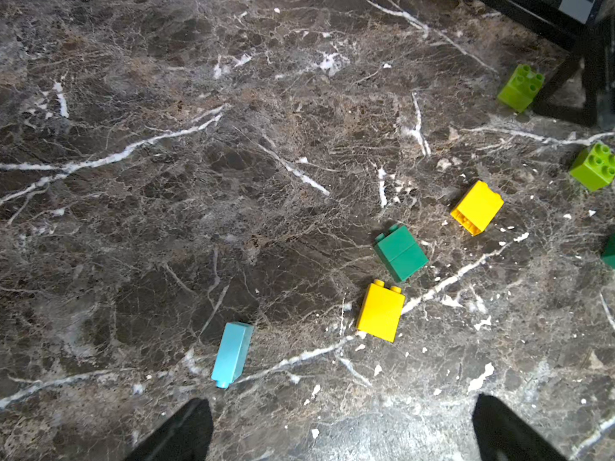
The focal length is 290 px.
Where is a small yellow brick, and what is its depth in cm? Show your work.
Location: (477, 209)
Opposite edges: (463, 225), (492, 191)
Apparent size = √((492 - 463)² + (225 - 191)²) = 45 px
Actual size ≈ 4.1 cm
Depth = focal length × actual size / apparent size = 290 × 4.1 / 45 = 26.4 cm
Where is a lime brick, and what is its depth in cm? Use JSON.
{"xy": [596, 166], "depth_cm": 28.7}
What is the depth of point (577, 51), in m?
0.212
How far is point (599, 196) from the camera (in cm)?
30.4
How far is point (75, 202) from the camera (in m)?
0.257
